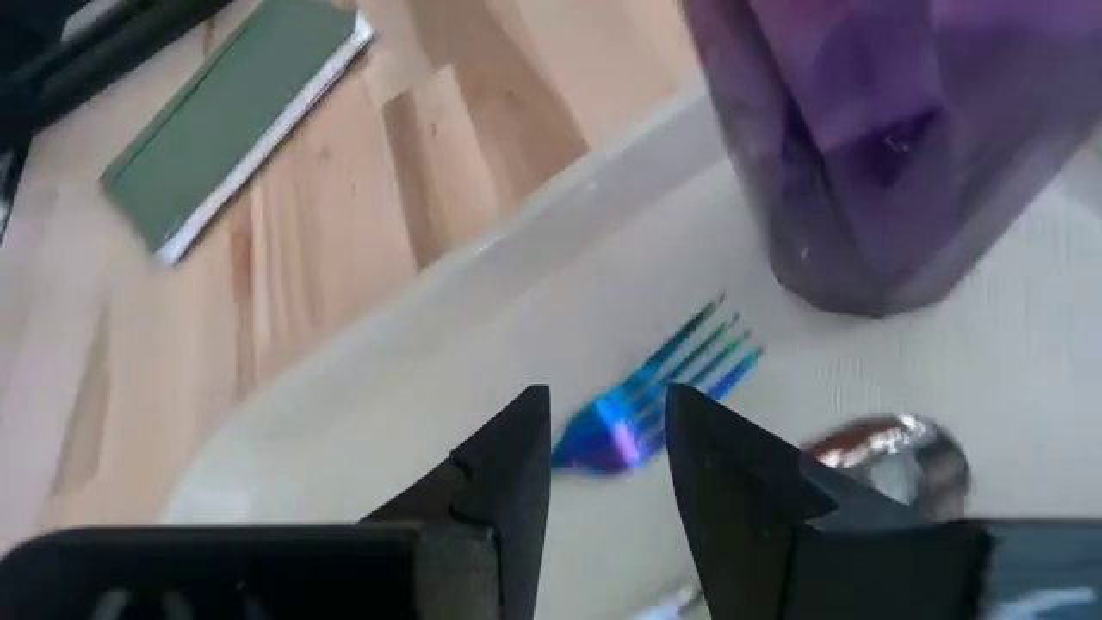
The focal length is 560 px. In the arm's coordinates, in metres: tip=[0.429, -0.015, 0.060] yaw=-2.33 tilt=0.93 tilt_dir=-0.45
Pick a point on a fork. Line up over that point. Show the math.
Fork: at (613, 436)
Where the gripper would land: (687, 475)
Error right in the picture ≈ -0.021 m
Error up in the picture ≈ 0.013 m
Picture right, in the arm's axes = (cos(yaw), sin(yaw)) = (cos(-2.33), sin(-2.33)) = (-0.688, -0.725)
Picture up, in the arm's axes = (-sin(yaw), cos(yaw)) = (0.725, -0.688)
Move = error right × picture right + error up × picture up = -0.021 × (-0.688, -0.725) + 0.013 × (0.725, -0.688) = (0.024, 0.006) m
Target = tip + move = (0.429, -0.015) + (0.024, 0.006) = (0.453, -0.009) m
Distance to move = √(0.024² + 0.006²) = 0.025 m
Lined up already (within 0.02 m)? 0.025 ≥ 0.02, so no
